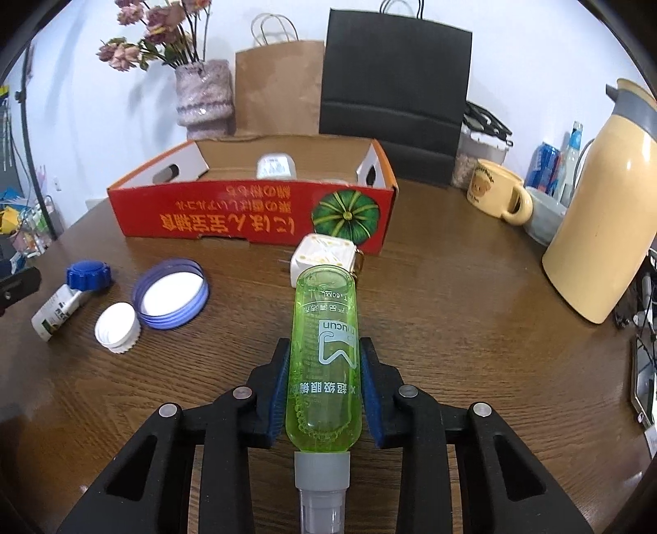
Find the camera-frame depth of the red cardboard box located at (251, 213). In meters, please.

0.219 m

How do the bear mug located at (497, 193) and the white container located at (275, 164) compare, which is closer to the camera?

the white container

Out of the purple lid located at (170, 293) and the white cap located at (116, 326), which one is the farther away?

the purple lid

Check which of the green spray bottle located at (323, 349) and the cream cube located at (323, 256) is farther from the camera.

the cream cube

